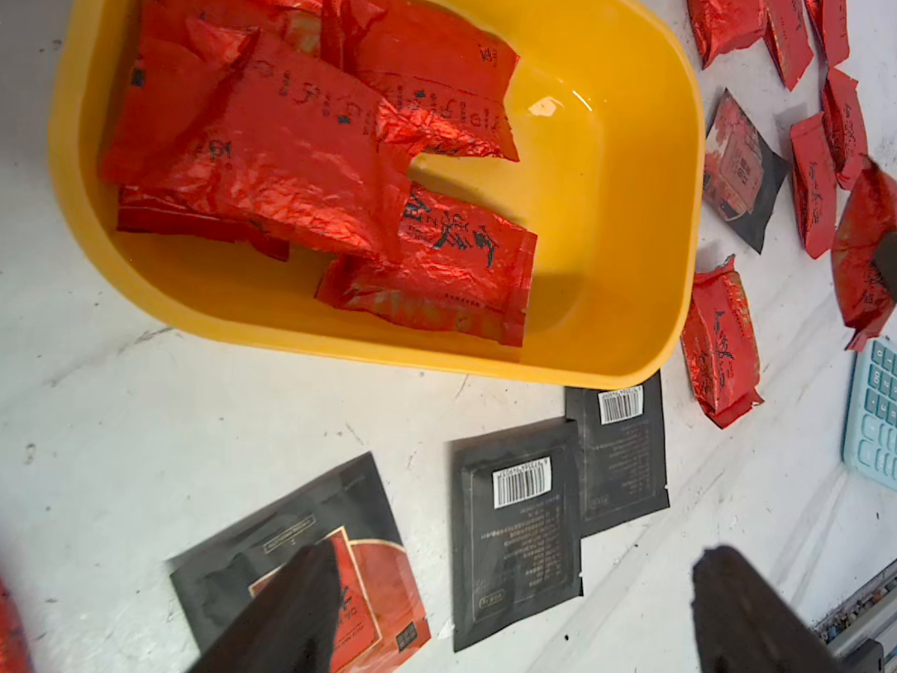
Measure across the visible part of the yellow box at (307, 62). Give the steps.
True span ~ 24.9 cm
Edges: (69, 28), (702, 120)
Span in pixels = sqrt((702 - 69)**2 + (120 - 28)**2) = 640 px
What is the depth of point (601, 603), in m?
0.319
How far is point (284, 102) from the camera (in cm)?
18.1
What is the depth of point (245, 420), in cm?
21.3
